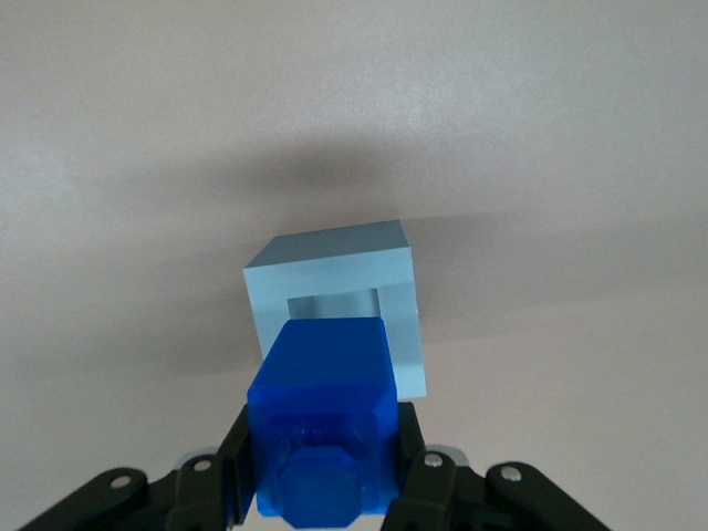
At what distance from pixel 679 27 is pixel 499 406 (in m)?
0.280

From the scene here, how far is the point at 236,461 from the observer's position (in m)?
0.114

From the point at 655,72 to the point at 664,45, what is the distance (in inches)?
0.59

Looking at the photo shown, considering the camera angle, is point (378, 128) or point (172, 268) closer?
point (378, 128)

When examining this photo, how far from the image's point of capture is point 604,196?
0.286 m

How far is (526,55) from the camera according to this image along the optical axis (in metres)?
0.263

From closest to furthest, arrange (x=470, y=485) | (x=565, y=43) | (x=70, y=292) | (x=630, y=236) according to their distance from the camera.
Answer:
(x=470, y=485) < (x=565, y=43) < (x=630, y=236) < (x=70, y=292)

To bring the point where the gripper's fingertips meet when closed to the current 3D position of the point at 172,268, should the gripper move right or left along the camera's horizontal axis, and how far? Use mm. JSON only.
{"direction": "left", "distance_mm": 126}

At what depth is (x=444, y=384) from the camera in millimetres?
329

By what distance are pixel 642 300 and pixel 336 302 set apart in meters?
0.226

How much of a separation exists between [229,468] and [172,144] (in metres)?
0.237

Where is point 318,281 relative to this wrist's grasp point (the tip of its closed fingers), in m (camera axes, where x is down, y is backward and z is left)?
(-0.045, -0.076, 0.012)

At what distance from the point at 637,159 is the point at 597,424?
8.06 inches

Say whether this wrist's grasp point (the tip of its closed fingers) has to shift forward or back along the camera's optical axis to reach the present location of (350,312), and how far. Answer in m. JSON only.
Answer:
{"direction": "forward", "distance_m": 0.094}

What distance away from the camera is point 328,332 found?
0.587 ft

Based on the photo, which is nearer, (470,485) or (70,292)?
(470,485)

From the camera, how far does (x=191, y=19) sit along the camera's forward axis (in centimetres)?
26.2

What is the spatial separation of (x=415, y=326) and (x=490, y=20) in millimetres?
192

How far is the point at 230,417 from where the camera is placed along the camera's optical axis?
1.126 ft

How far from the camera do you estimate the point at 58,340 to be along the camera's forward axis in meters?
0.327

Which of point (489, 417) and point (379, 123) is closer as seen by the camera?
point (379, 123)

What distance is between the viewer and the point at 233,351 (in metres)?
0.326

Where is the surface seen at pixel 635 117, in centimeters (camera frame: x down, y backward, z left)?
(-9.6, -27.2, -17.8)

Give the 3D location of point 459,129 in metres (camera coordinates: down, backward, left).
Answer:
(-0.089, -0.277, -0.066)

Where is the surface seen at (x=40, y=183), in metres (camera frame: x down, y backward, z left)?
(-0.058, -0.293, 0.221)

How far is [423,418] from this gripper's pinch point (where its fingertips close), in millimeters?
205

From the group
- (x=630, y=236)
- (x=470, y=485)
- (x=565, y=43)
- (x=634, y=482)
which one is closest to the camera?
(x=470, y=485)
